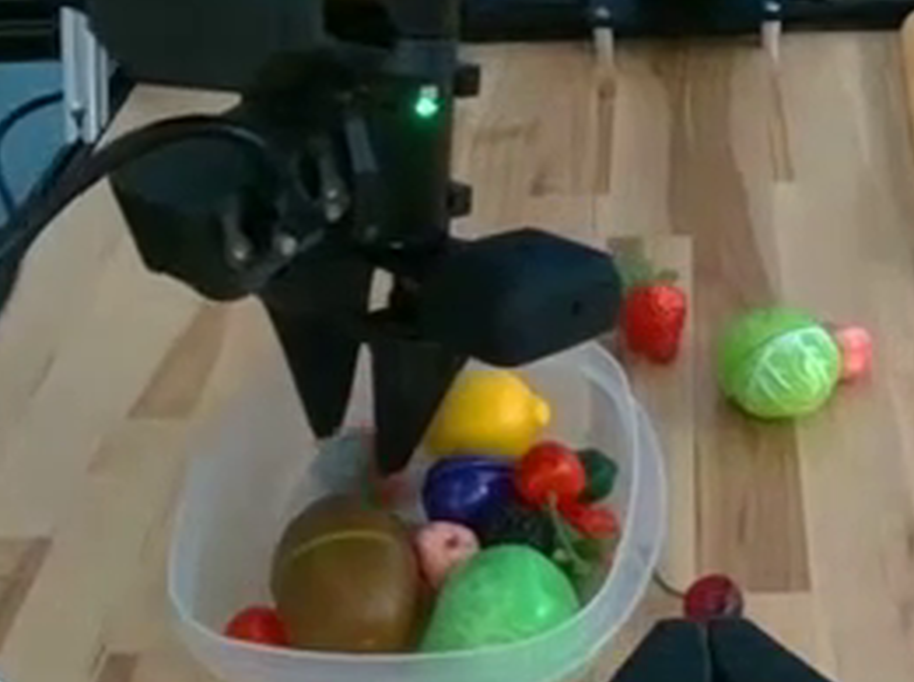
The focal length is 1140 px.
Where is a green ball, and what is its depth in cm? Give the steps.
Pixel: (786, 365)
Edge pixels: (719, 365), (842, 365)
Size in pixels = 842 - 719 = 123 px
True size ~ 5.0 cm
Distance = focal length * true size / size in pixels = 1140 * 5.0 / 123 = 46.3 cm
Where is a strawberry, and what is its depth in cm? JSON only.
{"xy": [656, 313], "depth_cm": 50.2}
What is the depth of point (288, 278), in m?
0.38
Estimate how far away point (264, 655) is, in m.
0.37
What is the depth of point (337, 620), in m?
0.38
